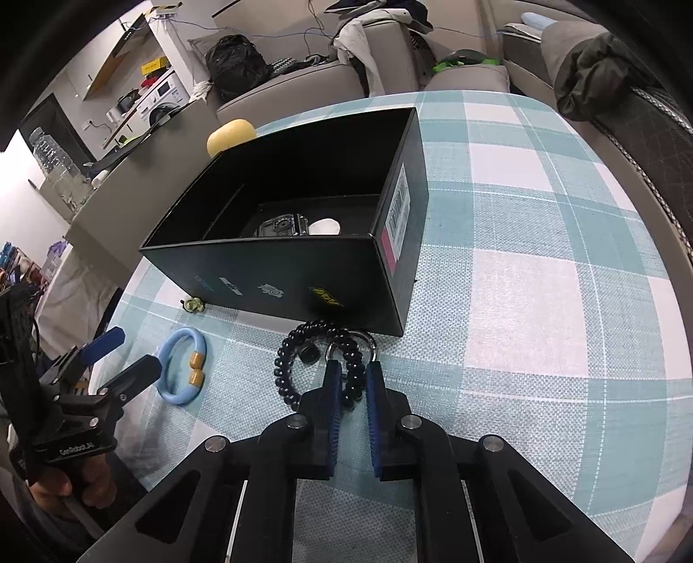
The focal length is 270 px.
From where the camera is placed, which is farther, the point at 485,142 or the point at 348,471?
the point at 485,142

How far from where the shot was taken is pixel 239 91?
43.47 inches

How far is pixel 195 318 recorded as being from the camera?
0.191m

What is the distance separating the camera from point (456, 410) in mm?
110

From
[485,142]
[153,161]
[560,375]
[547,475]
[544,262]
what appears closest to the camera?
[547,475]

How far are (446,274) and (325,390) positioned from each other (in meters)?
0.096

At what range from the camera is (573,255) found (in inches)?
5.08

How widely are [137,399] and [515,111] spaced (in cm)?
54.4

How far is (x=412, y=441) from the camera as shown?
72 mm

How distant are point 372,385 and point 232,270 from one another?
0.088 meters

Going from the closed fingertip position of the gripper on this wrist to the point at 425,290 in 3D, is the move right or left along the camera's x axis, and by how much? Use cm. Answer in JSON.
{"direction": "right", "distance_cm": 3.9}

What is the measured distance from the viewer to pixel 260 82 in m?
1.101

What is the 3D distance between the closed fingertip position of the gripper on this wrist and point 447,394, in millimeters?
45

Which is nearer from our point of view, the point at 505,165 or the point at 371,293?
the point at 371,293

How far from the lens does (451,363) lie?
12.3cm

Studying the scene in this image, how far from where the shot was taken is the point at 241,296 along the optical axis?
0.507 ft

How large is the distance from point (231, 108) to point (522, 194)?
1639 millimetres

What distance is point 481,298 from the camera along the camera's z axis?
0.135 m

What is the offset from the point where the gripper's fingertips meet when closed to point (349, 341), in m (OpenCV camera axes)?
(-0.004, -0.016, 0.007)

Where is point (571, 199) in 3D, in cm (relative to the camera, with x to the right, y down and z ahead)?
(17.4, -8.1, 15.1)

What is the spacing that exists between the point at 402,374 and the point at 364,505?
6.8 centimetres

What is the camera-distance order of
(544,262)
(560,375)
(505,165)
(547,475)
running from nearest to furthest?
(547,475)
(560,375)
(544,262)
(505,165)

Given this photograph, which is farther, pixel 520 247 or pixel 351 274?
pixel 520 247

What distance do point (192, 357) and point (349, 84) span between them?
1.322 meters

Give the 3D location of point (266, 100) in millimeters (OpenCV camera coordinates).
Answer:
(-476, -1073, 1076)

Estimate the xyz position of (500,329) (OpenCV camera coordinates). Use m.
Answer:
(0.075, 0.015, 0.123)

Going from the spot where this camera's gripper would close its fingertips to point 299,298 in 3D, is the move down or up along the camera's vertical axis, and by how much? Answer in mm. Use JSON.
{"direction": "up", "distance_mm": 37}
